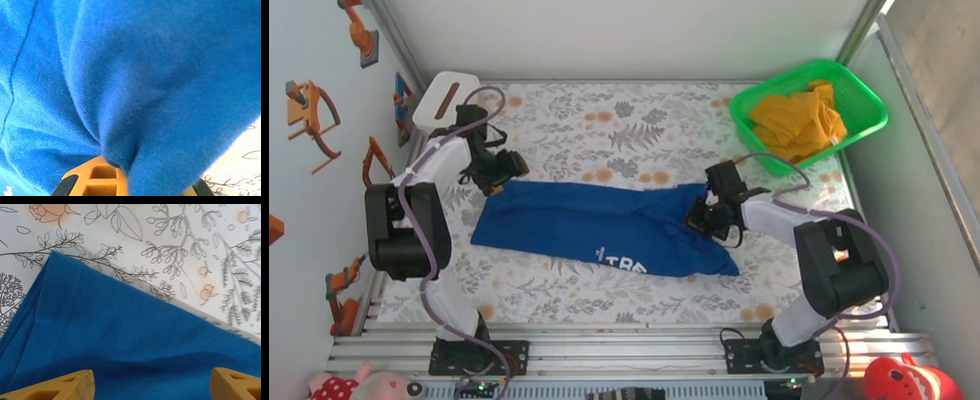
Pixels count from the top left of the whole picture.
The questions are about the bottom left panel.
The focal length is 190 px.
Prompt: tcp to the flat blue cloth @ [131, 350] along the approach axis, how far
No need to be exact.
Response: Close to 4cm.

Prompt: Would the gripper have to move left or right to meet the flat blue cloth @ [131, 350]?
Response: Going by the photo, left.

